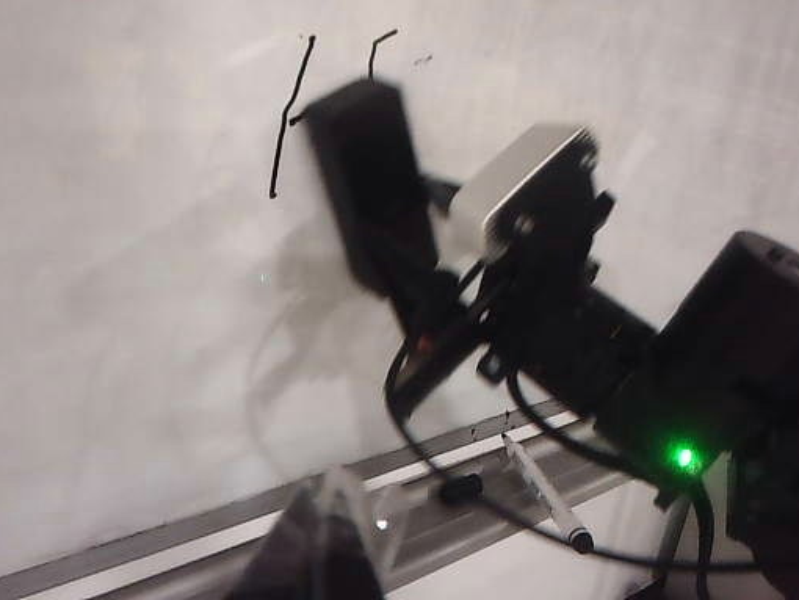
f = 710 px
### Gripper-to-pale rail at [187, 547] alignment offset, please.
Left: 4.5 in and down: 12.0 in.

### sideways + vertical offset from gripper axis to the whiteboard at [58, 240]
Left: 5.6 in and down: 3.4 in.

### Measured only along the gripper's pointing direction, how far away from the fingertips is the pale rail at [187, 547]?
Around 8.7 in.

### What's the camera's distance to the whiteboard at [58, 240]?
Around 13.0 in.

